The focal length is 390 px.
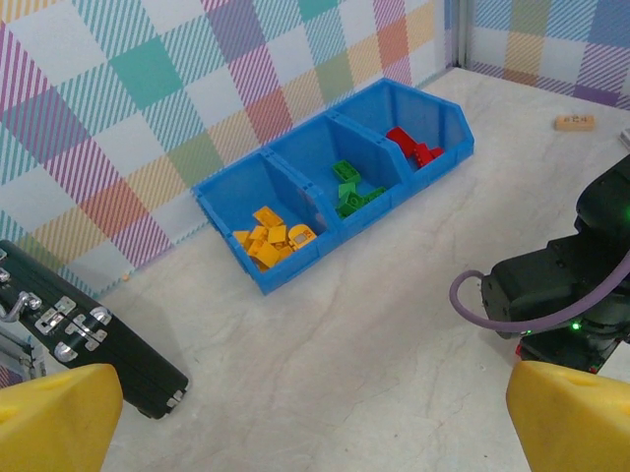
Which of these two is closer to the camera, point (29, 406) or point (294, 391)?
point (29, 406)

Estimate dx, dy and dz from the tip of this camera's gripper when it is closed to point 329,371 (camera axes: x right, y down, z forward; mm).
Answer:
(26, 147, 431)

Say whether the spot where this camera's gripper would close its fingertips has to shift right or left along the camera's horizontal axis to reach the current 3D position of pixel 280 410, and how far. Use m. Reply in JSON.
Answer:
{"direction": "left", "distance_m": 0.039}

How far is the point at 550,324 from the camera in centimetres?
29.3

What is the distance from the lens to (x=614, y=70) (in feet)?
2.523

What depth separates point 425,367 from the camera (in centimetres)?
49.5

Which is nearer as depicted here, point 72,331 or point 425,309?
point 72,331

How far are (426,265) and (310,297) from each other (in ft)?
0.618

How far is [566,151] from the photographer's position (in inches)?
27.07

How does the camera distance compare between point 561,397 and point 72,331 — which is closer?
point 561,397

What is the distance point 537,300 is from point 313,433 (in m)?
0.315

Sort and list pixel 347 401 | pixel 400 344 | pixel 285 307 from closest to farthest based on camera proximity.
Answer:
pixel 347 401, pixel 400 344, pixel 285 307

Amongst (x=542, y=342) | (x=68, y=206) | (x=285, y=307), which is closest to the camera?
(x=542, y=342)

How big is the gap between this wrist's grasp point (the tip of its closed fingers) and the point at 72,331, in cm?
39.5

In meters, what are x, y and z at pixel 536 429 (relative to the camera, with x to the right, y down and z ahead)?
(0.049, 0.042, 0.083)

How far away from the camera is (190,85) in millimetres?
677

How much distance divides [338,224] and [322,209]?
35 millimetres

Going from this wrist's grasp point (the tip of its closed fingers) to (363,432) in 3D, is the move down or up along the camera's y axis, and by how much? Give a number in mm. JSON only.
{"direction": "down", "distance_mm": 200}

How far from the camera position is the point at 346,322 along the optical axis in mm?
569

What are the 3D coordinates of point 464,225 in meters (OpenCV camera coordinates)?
(0.254, -0.019, 0.634)

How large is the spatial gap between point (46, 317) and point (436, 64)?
1008 millimetres

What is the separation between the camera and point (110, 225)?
717 millimetres

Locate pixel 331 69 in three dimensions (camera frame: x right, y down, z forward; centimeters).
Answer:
(4.7, -36.1, 82.7)

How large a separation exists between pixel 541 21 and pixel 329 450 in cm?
94.0

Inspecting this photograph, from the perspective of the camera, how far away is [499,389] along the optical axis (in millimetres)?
455

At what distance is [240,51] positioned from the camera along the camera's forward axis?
2.294ft

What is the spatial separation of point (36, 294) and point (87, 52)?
36.3 centimetres
